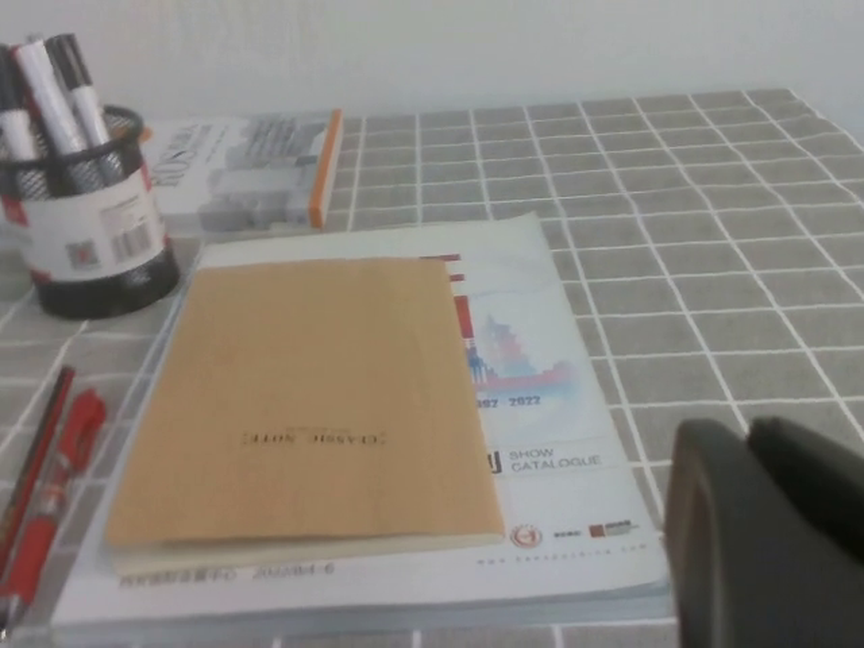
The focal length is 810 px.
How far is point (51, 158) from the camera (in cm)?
42.3
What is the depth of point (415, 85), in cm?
74.2
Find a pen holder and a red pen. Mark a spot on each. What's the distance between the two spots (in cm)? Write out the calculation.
Pen holder: at (85, 226), depth ≈ 44.7 cm
Red pen: at (85, 419), depth ≈ 37.9 cm
Difference in the image plane ≈ 10.2 cm
Depth difference = 44.7 - 37.9 = 6.8 cm
Straight-line distance = √(difference in the image plane² + depth difference²) = √(10.2² + 6.8²) = 12.3 cm
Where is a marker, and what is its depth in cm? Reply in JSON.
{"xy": [64, 50], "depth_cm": 43.1}
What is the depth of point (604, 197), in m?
0.570
